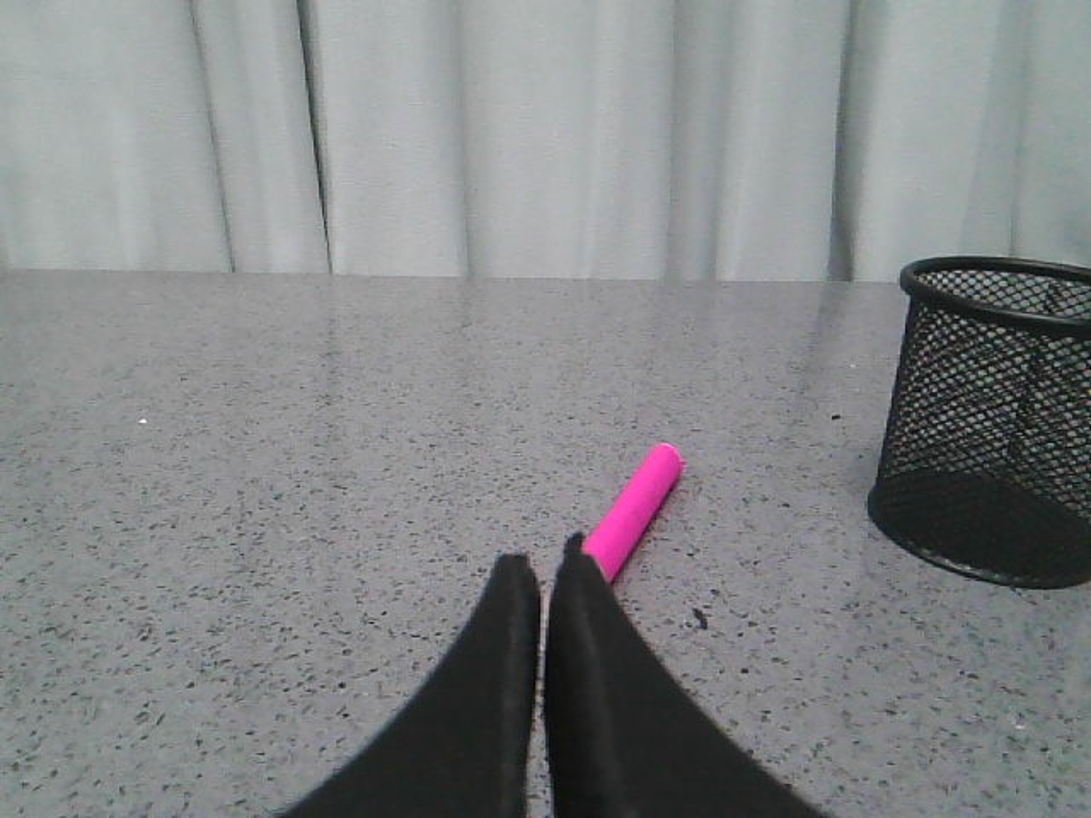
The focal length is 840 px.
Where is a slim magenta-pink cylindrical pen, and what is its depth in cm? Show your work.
Position in the image: (631, 513)
Edge pixels: (618, 497), (652, 522)
Span in pixels = sqrt((652 - 618)**2 + (522 - 497)**2) = 42 px
Actual span ~ 1.6 cm
Depth = focal length * actual span / span in pixels = 840 * 1.6 / 42 = 32.0 cm
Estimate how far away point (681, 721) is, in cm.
7.4
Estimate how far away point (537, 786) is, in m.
0.098
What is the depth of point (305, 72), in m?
0.608
